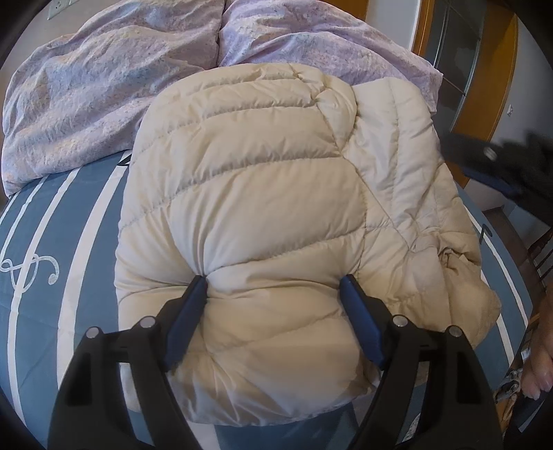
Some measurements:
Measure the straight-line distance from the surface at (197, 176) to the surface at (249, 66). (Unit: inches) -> ~5.0in
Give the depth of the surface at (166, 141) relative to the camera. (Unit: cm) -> ~11.6cm
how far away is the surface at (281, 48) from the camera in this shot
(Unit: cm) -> ~27.0cm
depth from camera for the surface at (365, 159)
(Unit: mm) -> ~132mm
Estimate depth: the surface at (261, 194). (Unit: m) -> ~0.107m
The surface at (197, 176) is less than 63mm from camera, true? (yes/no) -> No
